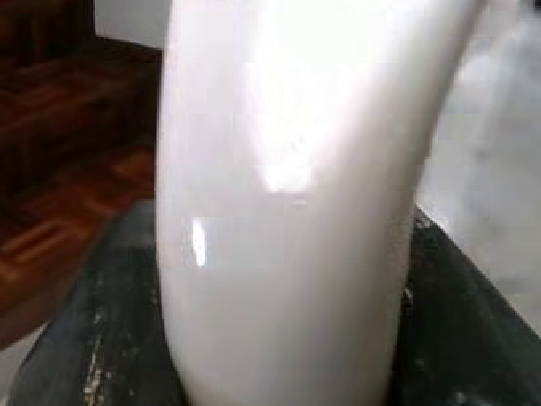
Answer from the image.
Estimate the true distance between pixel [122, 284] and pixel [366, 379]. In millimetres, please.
24 mm
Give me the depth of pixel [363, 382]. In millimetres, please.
58 mm
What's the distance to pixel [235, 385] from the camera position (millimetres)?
56 mm
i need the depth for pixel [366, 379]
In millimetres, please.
59 mm
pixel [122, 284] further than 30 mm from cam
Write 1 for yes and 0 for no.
1
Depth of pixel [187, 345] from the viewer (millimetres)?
57 mm
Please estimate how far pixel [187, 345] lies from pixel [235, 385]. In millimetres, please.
5 mm
